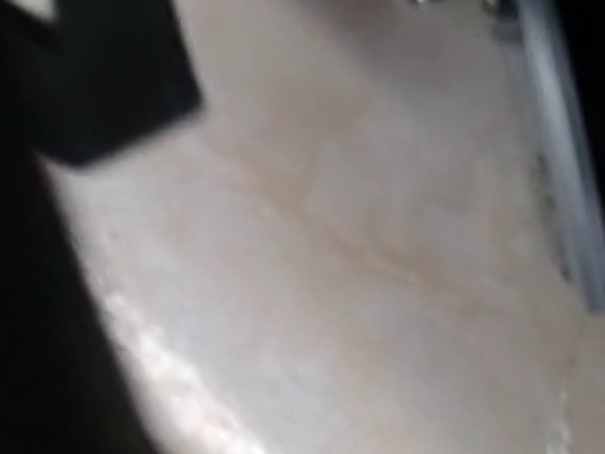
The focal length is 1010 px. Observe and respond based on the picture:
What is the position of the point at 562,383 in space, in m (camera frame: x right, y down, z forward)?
(0.045, 0.027, 0.172)

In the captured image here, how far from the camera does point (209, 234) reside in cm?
16.9

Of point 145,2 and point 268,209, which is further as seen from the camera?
point 268,209

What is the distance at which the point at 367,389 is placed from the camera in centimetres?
17.4

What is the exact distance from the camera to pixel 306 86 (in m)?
0.162

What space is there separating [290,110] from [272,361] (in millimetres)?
43

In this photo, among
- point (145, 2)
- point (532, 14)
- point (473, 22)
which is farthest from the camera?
point (473, 22)

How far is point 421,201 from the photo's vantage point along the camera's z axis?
0.543 ft

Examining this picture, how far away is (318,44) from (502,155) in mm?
35

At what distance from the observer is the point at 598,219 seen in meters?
0.132

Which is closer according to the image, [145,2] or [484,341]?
[145,2]

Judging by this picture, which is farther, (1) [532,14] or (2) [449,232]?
(2) [449,232]

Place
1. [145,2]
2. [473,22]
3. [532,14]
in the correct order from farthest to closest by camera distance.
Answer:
[473,22] > [532,14] > [145,2]

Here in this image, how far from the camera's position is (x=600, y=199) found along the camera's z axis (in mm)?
131

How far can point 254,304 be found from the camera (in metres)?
0.171

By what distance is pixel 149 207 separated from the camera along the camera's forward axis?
0.168 m

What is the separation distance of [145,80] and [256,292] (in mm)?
72

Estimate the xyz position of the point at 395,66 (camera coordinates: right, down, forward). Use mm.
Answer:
(15, -26, 161)

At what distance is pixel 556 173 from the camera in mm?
132

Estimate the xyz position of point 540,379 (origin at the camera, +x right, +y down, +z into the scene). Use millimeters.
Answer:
(41, 26, 172)

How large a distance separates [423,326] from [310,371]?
2.1cm

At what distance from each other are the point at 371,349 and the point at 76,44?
0.288ft
